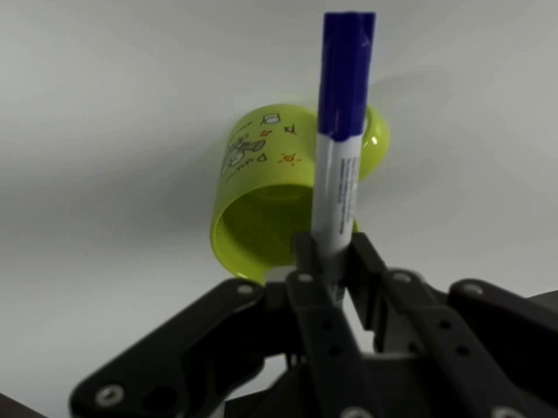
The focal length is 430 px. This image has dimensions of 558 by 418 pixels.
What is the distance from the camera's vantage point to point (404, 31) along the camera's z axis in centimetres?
26.7

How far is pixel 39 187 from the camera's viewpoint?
335 millimetres

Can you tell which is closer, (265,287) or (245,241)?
(265,287)

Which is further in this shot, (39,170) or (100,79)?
(39,170)

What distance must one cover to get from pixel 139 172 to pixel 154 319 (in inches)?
7.55

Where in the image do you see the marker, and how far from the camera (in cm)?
(339,174), 14.4 cm

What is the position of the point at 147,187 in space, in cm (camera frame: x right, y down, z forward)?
(-10.6, -1.8, 33.8)

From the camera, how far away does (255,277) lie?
0.876 ft

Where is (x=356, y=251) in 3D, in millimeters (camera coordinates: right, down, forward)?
(27, 15, 153)

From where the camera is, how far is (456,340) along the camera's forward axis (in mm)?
95

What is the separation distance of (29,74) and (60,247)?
16.3 centimetres

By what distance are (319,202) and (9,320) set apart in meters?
0.440

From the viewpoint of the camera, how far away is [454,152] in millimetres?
324

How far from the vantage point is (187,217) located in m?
0.359

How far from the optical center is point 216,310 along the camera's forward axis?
110 mm

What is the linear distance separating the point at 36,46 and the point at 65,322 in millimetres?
302

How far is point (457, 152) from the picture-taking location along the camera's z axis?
12.77 inches

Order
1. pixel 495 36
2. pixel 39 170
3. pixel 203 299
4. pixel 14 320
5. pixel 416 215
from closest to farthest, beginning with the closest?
1. pixel 203 299
2. pixel 495 36
3. pixel 39 170
4. pixel 416 215
5. pixel 14 320
